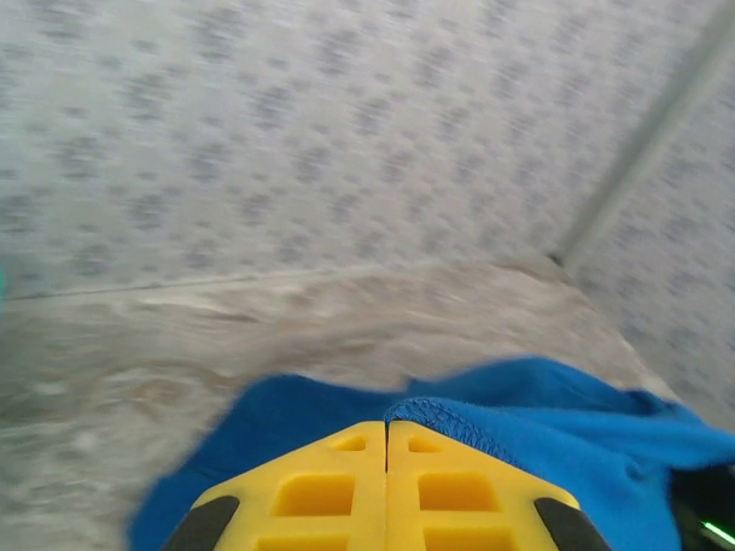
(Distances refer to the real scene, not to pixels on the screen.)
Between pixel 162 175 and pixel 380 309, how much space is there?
1.029 feet

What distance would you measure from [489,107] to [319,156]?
0.750ft

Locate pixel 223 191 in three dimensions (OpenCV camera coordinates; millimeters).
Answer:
(-160, -94, 529)

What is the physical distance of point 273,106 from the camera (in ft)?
1.58

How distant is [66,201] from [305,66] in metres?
0.27

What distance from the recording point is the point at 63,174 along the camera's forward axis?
0.45m

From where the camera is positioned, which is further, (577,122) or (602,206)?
(602,206)

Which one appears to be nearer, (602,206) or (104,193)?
(104,193)

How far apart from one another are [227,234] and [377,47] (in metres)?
0.27

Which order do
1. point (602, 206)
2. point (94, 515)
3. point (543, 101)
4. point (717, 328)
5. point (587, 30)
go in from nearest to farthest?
point (94, 515) < point (587, 30) < point (543, 101) < point (717, 328) < point (602, 206)

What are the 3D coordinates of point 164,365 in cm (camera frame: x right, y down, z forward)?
(-21.0, 9.4, 49.4)

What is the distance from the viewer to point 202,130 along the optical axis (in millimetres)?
471

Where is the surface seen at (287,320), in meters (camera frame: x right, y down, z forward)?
(-0.098, 0.055, 0.586)

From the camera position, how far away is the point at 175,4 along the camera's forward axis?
1.271 ft

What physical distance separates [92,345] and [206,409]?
13.8 centimetres

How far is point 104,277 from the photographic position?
0.55m

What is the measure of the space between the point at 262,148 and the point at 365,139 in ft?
0.40

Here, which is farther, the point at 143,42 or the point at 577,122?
the point at 577,122

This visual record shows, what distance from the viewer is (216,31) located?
0.41m

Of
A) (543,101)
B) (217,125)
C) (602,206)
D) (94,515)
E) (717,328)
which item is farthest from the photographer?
(602,206)

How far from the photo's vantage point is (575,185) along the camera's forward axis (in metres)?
0.79

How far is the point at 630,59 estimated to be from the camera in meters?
0.63

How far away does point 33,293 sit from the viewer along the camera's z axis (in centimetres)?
51.6
